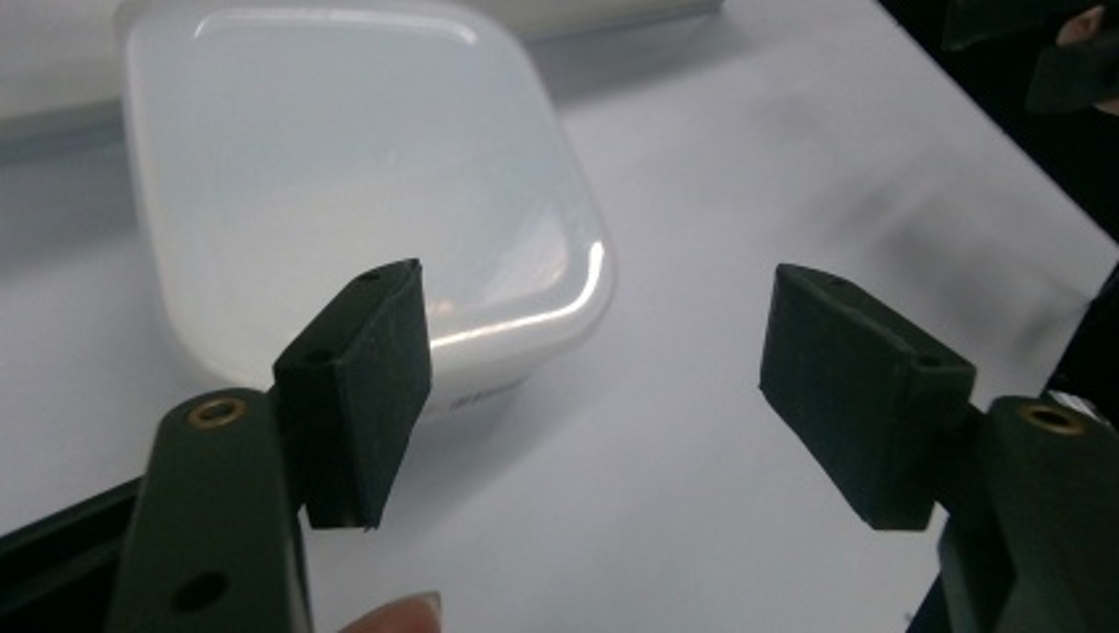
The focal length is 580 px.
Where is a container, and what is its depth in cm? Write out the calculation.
Location: (357, 199)
Opposite edges: (138, 208), (595, 208)
Apparent span = 595 - 138 = 457 px
Actual span ~ 11.1 cm
Depth = focal length * actual span / apparent span = 580 * 11.1 / 457 = 14.1 cm
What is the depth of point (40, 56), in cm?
18.2
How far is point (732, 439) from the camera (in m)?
0.231
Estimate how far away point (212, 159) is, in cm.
13.3
